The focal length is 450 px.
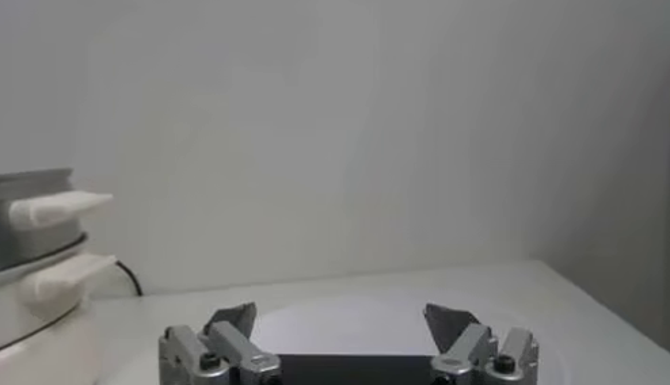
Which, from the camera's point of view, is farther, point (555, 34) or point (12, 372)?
point (555, 34)

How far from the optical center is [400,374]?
0.154 m

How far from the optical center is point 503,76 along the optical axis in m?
0.634

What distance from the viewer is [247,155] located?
0.672 m

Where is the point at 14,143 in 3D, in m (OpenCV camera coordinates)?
(-0.521, -0.080, 0.702)

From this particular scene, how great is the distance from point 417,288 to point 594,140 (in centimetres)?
33.0

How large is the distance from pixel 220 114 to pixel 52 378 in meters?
0.417

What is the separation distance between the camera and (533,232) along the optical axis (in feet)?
2.176

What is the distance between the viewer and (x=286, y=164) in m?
0.670

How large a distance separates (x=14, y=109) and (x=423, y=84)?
64.3 cm

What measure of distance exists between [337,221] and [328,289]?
0.340 ft

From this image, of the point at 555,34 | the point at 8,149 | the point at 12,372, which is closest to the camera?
the point at 12,372

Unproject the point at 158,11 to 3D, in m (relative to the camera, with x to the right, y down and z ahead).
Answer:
(-0.262, -0.267, 0.655)

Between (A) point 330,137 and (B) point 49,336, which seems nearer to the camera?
(B) point 49,336

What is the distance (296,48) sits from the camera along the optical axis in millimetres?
645

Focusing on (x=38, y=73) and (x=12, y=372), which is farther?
(x=38, y=73)

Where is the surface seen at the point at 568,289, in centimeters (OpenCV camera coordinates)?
(28.1, 11.7, 53.6)

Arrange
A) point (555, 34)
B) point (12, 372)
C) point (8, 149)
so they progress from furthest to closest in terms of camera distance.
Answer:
point (8, 149)
point (555, 34)
point (12, 372)

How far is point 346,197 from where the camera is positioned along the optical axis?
0.671 meters

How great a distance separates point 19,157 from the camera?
0.704 meters

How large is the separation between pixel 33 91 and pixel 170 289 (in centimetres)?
38.1

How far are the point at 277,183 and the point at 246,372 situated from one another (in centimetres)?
54.1

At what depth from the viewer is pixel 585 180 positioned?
2.129ft
